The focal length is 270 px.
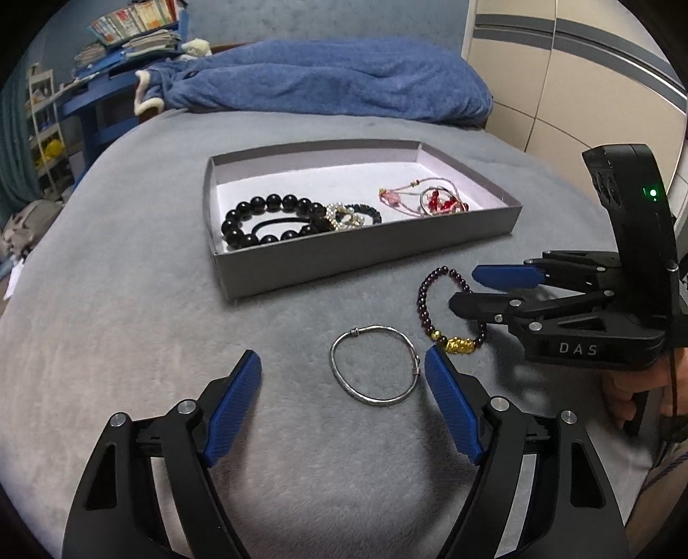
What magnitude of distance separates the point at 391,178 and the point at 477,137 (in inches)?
28.04

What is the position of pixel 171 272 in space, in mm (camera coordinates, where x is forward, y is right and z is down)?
(162, -125, -8)

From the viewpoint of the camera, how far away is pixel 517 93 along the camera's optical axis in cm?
104.4

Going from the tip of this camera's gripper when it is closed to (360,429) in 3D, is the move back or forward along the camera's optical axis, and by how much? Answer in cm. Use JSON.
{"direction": "back", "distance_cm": 2.4}

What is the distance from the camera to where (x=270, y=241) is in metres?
0.173

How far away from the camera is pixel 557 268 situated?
0.477 ft

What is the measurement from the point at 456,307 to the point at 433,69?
108.8cm

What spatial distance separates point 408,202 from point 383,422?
0.221 meters

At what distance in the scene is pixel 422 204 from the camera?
24.2cm

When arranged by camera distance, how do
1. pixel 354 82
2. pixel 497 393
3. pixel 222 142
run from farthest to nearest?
pixel 354 82
pixel 222 142
pixel 497 393

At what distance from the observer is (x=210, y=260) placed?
17.6 cm

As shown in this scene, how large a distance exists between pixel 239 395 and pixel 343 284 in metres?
0.101

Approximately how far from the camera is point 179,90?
0.584 metres

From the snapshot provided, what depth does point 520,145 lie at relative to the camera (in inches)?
46.94

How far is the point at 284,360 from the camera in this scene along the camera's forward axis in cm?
12.9

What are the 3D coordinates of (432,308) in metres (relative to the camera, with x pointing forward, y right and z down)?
(0.163, 0.056, 0.016)

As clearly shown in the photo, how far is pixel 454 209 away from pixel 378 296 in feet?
0.490

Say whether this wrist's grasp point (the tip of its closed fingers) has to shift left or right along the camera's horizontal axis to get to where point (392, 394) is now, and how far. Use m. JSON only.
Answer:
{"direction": "right", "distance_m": 0.024}

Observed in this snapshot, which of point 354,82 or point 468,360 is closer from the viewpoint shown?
point 468,360

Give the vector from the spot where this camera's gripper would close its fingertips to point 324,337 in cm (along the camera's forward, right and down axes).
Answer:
(1.1, -1.0, -0.6)

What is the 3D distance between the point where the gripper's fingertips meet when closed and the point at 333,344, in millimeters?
9

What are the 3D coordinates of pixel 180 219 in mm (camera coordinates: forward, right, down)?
(212, -155, -62)

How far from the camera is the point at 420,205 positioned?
26.4 cm

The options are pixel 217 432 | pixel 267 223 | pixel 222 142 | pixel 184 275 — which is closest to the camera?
pixel 217 432

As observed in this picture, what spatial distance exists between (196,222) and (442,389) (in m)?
0.229

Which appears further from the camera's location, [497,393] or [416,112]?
[416,112]

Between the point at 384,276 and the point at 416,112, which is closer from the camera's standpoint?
the point at 384,276
